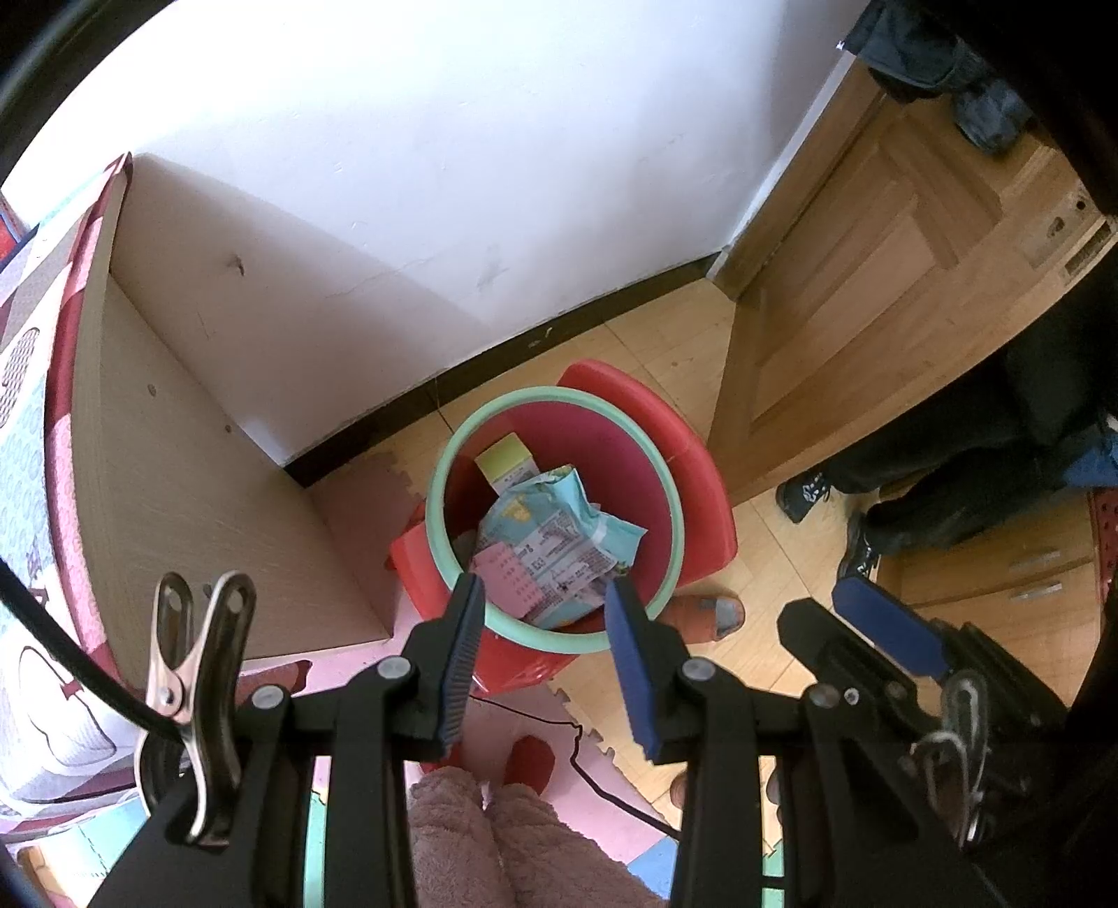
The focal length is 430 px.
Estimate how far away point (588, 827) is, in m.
0.653
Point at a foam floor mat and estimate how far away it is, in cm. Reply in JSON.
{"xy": [490, 727], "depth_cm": 69.8}
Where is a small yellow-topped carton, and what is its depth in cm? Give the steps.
Pixel: (505, 458)
Edges: (485, 479), (529, 450)
Apparent size = sqrt((529 - 485)^2 + (479 - 450)^2) = 53 px
True size ≈ 5.1 cm
Depth = focal length * true size / apparent size = 430 * 5.1 / 53 = 41.4 cm
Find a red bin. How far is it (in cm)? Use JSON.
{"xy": [671, 448], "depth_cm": 42.5}
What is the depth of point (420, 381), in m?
0.770
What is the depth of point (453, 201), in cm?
44.5
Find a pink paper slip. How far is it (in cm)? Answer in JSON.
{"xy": [514, 577], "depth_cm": 42.2}
